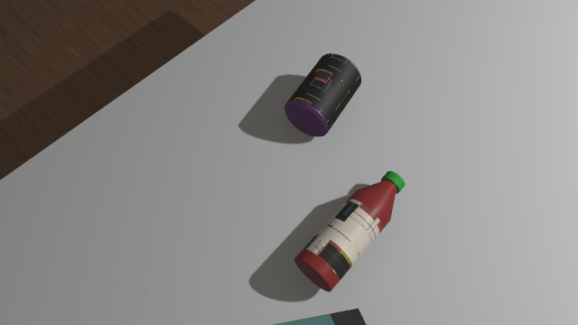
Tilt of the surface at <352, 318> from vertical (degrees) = 43 degrees
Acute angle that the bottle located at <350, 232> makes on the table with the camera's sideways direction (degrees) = 49 degrees
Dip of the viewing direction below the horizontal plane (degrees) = 61 degrees
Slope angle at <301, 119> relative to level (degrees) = 90 degrees
